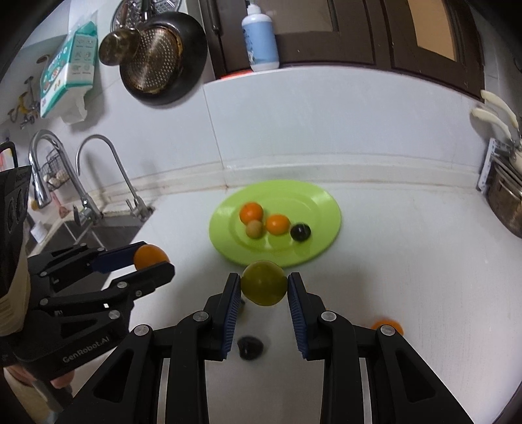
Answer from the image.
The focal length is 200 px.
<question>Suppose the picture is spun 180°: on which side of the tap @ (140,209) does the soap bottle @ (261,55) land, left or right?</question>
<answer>left</answer>
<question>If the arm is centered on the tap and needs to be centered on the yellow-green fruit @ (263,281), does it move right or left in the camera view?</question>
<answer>right</answer>
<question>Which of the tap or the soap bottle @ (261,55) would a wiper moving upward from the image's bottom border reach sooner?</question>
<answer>the tap</answer>
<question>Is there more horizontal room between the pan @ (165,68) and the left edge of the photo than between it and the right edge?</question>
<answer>no</answer>
